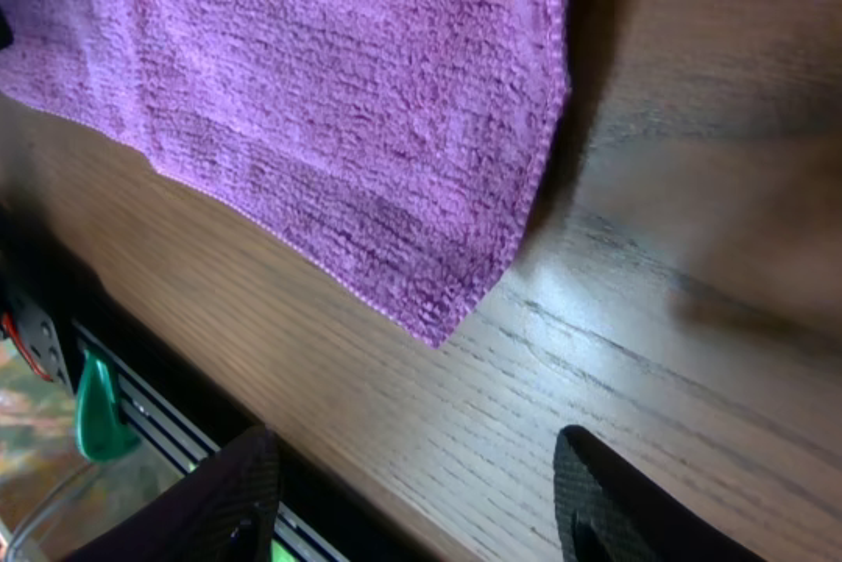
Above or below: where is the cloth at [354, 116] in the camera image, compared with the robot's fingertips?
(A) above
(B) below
(A)
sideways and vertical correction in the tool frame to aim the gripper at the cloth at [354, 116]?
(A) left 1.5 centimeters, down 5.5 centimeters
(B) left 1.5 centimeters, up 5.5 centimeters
(B)
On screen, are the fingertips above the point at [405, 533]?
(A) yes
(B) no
(A)
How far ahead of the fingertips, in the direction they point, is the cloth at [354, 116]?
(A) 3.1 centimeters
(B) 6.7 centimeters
(B)
